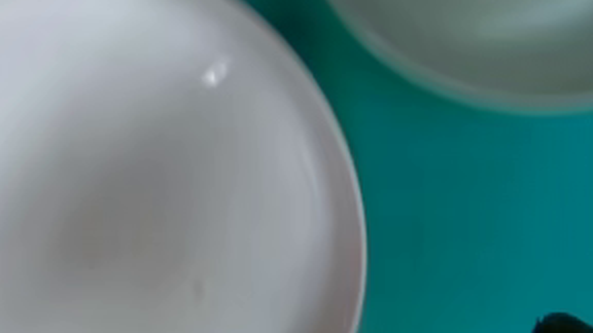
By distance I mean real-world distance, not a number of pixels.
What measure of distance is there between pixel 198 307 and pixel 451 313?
8.0 cm

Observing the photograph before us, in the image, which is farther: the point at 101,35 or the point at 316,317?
the point at 316,317

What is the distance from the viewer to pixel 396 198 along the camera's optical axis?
8.36 inches

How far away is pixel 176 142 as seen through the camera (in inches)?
8.01

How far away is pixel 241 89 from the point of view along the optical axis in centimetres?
19.9

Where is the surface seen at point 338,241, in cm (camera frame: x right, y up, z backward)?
(1.2, -2.3, -21.0)

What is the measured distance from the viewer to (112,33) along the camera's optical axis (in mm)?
193

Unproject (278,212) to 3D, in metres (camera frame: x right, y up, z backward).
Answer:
(-0.006, -0.014, -0.209)

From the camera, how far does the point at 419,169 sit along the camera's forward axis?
210mm

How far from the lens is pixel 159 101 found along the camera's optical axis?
0.20 m

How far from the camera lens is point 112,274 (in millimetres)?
213

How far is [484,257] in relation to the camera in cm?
21.8

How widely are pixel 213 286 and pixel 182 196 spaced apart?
3.1cm

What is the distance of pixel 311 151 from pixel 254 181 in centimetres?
2.0

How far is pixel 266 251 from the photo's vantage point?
21.2cm

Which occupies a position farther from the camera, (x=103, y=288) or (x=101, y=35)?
(x=103, y=288)

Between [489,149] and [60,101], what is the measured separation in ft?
0.43

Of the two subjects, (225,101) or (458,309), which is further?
(458,309)

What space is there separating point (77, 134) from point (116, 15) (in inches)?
1.55

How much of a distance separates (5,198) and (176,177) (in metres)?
0.06

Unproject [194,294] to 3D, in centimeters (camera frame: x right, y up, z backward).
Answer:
(-3.3, -4.1, -21.6)
